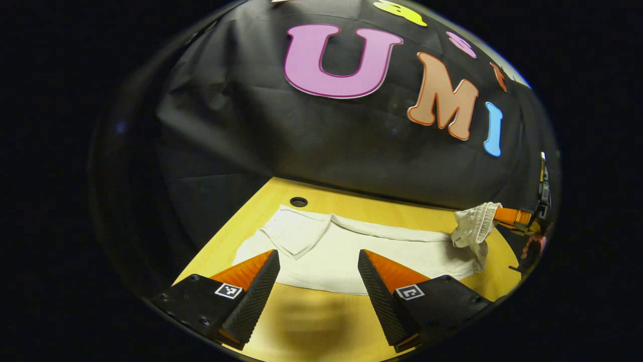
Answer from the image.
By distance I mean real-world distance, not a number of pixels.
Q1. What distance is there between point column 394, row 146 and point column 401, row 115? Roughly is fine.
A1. approx. 11cm

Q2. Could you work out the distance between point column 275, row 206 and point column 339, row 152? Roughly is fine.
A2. approx. 26cm

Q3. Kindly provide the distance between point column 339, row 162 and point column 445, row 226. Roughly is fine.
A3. approx. 48cm

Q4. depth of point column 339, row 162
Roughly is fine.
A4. approx. 50cm

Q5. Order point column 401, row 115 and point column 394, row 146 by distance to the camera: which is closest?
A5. point column 401, row 115

